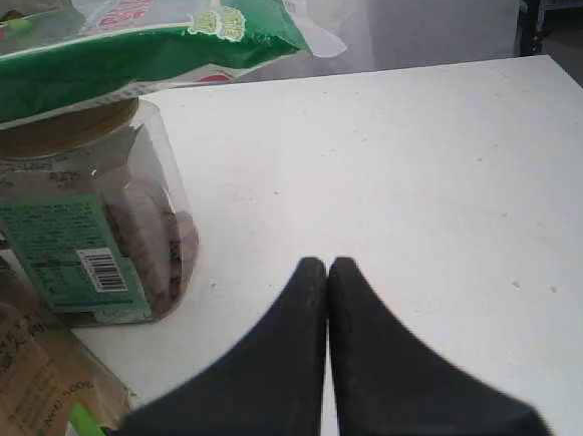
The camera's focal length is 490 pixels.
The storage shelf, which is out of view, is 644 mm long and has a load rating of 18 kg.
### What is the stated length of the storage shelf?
644 mm

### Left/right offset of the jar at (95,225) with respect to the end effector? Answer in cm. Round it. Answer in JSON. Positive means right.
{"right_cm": -13}

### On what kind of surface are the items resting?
The items are resting on a plain white surface that resembles a tabletop.

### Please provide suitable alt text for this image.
Dark gripper fingers extend over a mostly empty white surface with packaged goods at the left.

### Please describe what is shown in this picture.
A clear plastic container with brown contents and a green label stands at the left of a white surface, with a green and white package above it, a brown package at the lower left, and dark gripper fingers pointing in from the bottom.

